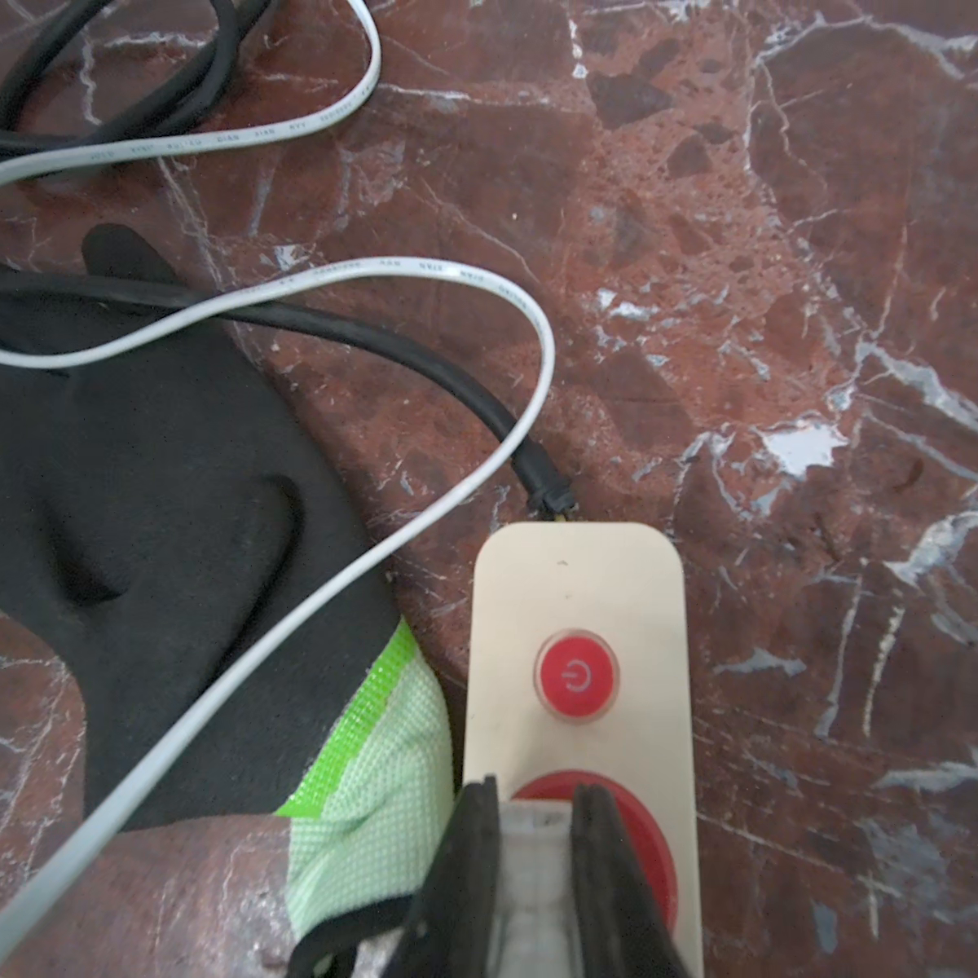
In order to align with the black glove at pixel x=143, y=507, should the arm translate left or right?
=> left
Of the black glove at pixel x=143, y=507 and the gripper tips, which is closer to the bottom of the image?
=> the gripper tips
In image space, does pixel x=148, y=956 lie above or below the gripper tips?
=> below
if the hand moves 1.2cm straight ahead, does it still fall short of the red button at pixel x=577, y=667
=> yes
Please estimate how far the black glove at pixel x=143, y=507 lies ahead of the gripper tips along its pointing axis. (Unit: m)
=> 0.073m
